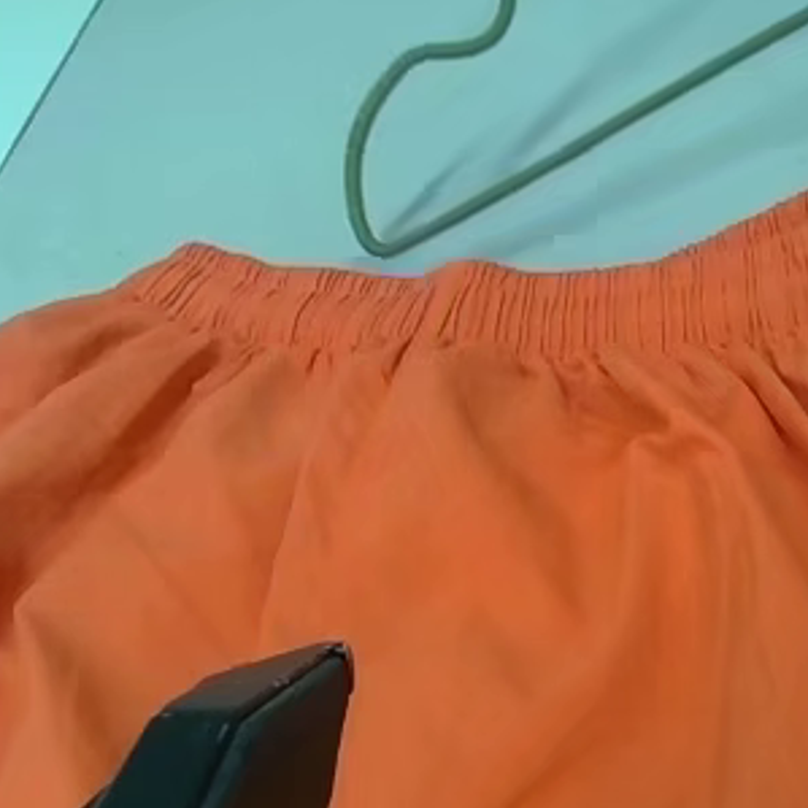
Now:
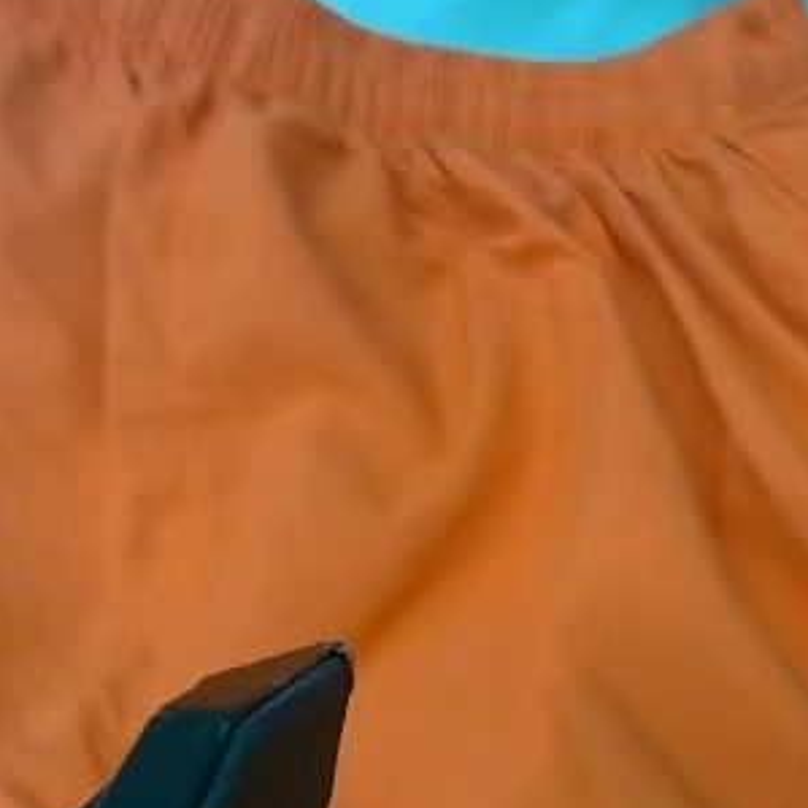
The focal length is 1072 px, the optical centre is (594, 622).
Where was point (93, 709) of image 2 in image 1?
hidden
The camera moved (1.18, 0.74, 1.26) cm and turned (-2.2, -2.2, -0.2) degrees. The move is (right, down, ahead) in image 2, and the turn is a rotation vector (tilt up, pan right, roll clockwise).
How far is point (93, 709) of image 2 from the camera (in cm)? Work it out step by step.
In image 1: hidden, so can't triangulate
Estimated depth: about 15.7 cm
